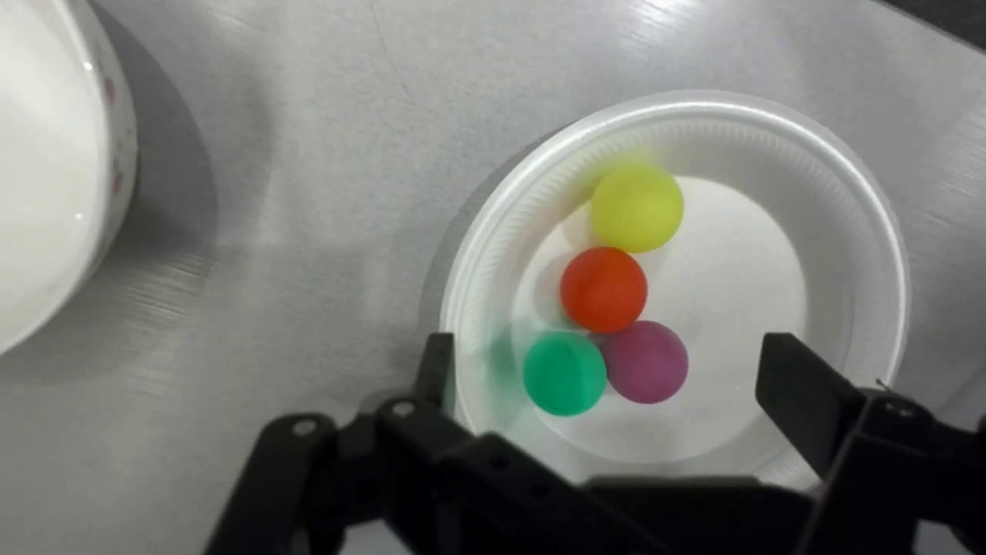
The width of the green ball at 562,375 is 3.9 centimetres.
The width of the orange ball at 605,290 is 3.9 centimetres.
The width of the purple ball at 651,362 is 3.9 centimetres.
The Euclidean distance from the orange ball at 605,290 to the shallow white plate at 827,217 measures 11.4 centimetres.
